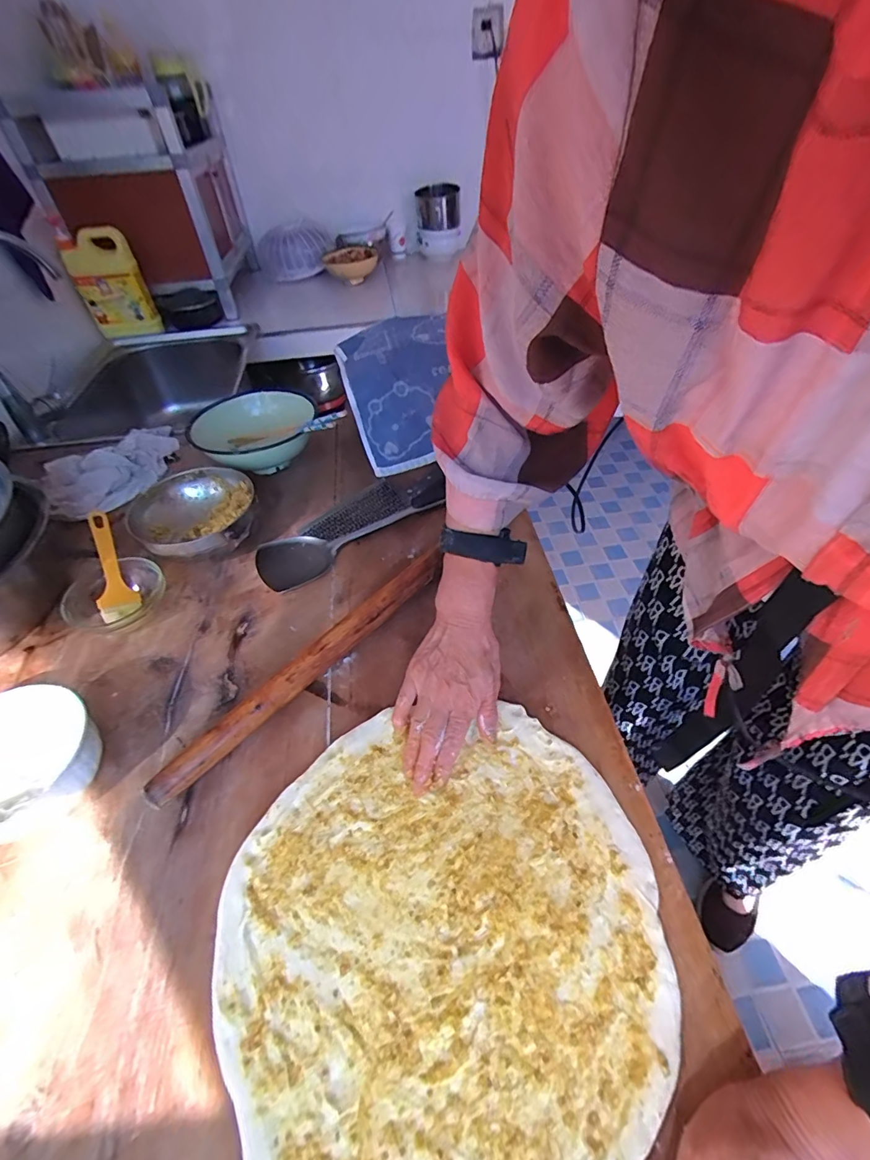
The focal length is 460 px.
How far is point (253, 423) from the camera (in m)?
0.665
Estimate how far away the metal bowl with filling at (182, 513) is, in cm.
59.9
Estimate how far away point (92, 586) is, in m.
0.515
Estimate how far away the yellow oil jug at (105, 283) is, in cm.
100.9
